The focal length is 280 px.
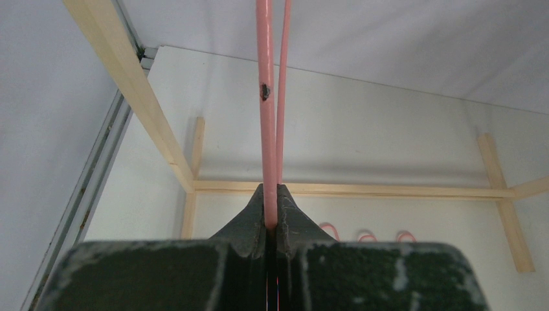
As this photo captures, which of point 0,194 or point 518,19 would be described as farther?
point 518,19

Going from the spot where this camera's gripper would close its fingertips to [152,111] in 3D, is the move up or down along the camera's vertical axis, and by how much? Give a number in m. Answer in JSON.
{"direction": "up", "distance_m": 0.058}

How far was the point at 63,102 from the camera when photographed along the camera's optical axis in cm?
45.0

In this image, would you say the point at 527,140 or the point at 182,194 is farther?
the point at 527,140

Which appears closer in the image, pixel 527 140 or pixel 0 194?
pixel 0 194

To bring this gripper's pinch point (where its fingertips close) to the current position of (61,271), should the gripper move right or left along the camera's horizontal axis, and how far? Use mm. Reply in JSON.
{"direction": "left", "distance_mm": 24}

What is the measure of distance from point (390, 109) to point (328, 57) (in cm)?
17.6

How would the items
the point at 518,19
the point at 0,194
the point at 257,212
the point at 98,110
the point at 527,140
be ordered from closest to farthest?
the point at 257,212
the point at 0,194
the point at 518,19
the point at 98,110
the point at 527,140

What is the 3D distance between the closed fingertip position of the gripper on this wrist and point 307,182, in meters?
0.379

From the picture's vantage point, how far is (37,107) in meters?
0.404

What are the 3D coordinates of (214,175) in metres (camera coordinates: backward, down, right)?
(-0.509, 0.035, -0.112)

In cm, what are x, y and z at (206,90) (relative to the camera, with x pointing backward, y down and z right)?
(-57.5, -13.7, -14.4)

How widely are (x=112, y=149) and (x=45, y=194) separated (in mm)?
126

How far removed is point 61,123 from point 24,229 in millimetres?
170

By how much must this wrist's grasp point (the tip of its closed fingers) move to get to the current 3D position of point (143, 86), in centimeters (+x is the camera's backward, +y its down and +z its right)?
(-7.1, -7.3, -10.4)

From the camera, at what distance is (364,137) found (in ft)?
1.875

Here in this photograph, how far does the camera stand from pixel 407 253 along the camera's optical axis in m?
0.033

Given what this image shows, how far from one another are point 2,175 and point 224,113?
1.126 ft

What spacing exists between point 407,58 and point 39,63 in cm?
62.0

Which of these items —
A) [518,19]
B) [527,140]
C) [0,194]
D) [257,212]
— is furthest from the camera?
[527,140]

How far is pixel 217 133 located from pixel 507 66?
0.574 metres

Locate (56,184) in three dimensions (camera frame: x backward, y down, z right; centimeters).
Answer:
(-46.6, 4.7, -37.1)

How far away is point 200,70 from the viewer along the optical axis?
59.3 cm

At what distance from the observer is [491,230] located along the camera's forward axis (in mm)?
523

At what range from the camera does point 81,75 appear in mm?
479

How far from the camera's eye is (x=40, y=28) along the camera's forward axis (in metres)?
0.386

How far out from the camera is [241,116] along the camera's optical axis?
0.561 meters
